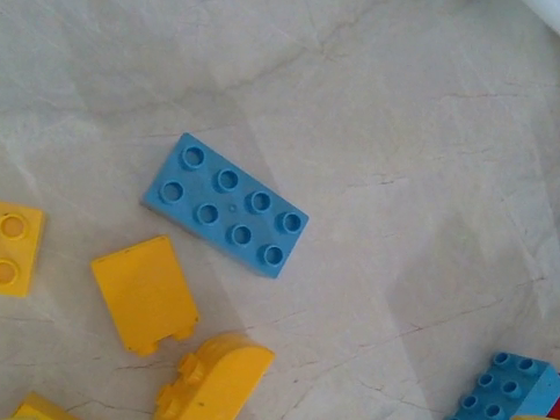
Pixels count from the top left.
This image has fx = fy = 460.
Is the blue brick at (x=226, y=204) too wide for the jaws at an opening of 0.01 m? yes
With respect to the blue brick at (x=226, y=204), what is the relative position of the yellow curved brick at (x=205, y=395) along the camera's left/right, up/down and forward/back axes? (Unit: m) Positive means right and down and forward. -0.007, 0.073, -0.014
